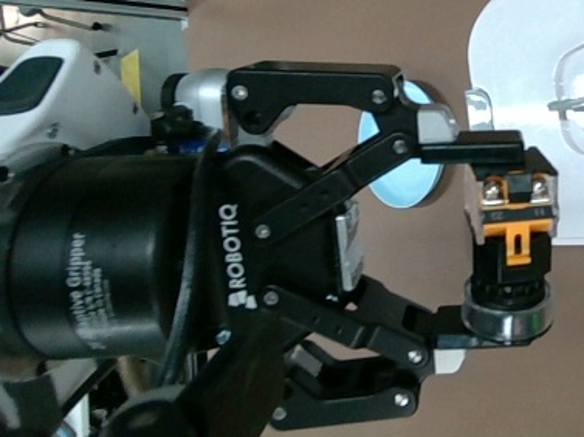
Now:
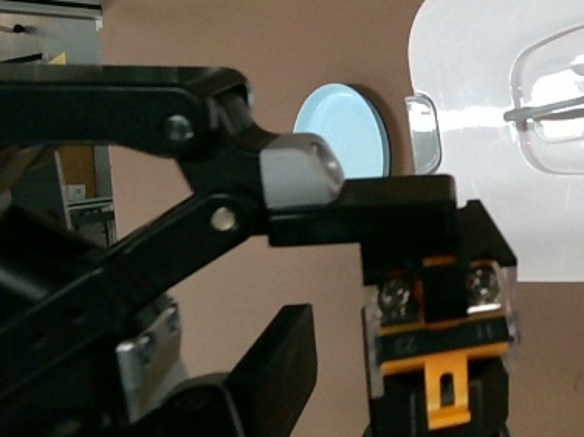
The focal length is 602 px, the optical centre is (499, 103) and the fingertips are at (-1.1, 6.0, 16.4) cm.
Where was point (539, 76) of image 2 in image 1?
[578, 74]
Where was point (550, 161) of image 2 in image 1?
out of view
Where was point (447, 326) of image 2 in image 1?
[519, 207]
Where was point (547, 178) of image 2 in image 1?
[582, 159]
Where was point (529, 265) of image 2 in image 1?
[567, 229]
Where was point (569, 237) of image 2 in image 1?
out of view
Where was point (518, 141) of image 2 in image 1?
[559, 128]
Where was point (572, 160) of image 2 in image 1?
out of view
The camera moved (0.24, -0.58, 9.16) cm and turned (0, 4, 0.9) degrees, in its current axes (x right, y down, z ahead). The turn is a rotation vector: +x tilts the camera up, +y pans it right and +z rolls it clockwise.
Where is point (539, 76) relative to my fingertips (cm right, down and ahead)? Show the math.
In image 1: (578, 74)
Lens distortion: small
Without the rotation = (578, 74) rotated by (0, -4, -0.9) degrees = (535, 73)
Shift in x = 535 - 539 = -4 px, too small to triangulate
Estimated depth ≈ 41.5 cm
Right of the camera = (x - centre x) · depth / focal length = (539 - 499) · 41.5 / 602 = 2.8 cm
Down from the camera = (y - centre y) · depth / focal length = (76 - 103) · 41.5 / 602 = -1.9 cm
Offset = (right, down, depth) - fingertips = (2.8, -1.9, 41.5) - (-1.1, 6.0, 16.4) = (3.9, -7.9, 25.1) cm
Is that point where the fingertips would close? no
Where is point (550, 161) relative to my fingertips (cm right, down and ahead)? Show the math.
In image 1: out of view, so can't triangulate
Estimated depth ≈ 40.9 cm
Right of the camera = (x - centre x) · depth / focal length = (550 - 499) · 40.9 / 602 = 3.5 cm
Down from the camera = (y - centre y) · depth / focal length = (161 - 103) · 40.9 / 602 = 3.9 cm
Offset = (right, down, depth) - fingertips = (3.5, 3.9, 40.9) - (-1.1, 6.0, 16.4) = (4.6, -2.1, 24.5) cm
Is that point where the fingertips would close? no
